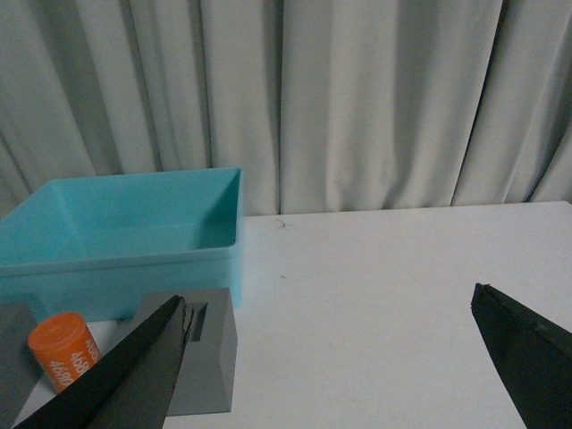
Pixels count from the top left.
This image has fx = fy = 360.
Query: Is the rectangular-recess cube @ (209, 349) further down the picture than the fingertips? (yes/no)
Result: yes
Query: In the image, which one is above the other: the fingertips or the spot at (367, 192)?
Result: the spot at (367, 192)
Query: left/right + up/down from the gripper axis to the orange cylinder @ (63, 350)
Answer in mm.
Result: left by 208 mm / down by 190 mm
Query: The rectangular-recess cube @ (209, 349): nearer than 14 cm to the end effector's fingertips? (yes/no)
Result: no
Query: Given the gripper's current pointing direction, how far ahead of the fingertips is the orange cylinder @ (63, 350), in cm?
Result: 13.7 cm
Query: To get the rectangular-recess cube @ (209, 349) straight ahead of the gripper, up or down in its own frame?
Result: down
